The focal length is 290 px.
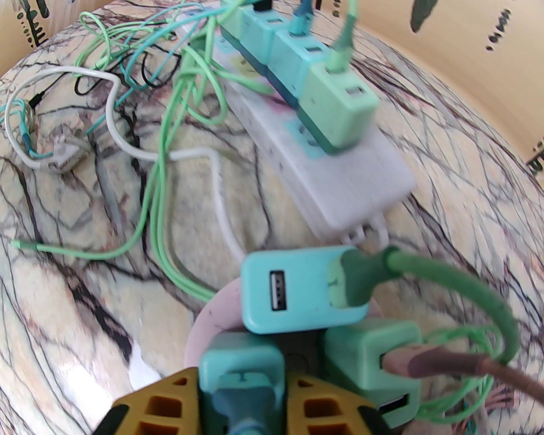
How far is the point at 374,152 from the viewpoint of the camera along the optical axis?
168 millimetres

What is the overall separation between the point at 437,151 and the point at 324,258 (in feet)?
0.703

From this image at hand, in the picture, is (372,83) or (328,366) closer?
(328,366)

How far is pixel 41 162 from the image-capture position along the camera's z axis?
0.185 metres

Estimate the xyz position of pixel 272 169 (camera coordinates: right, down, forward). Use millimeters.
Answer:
(18, -35, 196)

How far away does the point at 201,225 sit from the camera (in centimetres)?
17.8

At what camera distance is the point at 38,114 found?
22.5 centimetres

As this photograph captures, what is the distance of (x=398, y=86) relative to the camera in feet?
0.813

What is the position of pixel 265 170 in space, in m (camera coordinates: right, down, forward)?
(0.014, -0.035, 0.196)

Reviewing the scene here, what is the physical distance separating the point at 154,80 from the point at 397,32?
1.088 ft

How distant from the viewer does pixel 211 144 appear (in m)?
0.205

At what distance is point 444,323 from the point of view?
0.499ft

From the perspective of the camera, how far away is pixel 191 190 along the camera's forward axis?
0.188 metres

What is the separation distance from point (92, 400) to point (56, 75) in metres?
0.343

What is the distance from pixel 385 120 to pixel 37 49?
1.674 feet

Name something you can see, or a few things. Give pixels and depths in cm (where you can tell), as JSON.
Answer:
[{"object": "teal plug", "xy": [239, 370], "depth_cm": 7.4}, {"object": "low round pink socket", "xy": [204, 331]}]

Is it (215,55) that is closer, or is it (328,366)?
(328,366)

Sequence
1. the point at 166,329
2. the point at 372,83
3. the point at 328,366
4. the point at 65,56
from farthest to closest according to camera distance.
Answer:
1. the point at 65,56
2. the point at 372,83
3. the point at 166,329
4. the point at 328,366
